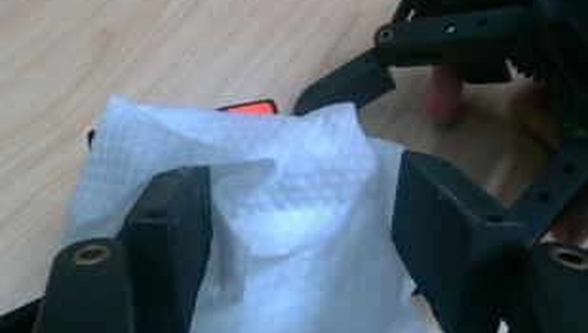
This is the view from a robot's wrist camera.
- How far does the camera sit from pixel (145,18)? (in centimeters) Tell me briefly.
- The camera is 20.7 centimeters from pixel (145,18).
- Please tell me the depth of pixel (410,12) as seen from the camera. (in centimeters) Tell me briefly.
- It's about 16.5 centimeters away.
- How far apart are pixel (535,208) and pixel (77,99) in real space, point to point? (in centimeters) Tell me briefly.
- My estimate is 18.3 centimeters.
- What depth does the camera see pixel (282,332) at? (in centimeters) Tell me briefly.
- 9.3 centimeters from the camera.
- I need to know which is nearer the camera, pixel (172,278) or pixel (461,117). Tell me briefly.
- That would be pixel (172,278).
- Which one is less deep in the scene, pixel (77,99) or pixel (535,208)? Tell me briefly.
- Pixel (535,208).
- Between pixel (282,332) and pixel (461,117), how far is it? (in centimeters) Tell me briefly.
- roughly 15.4 centimeters
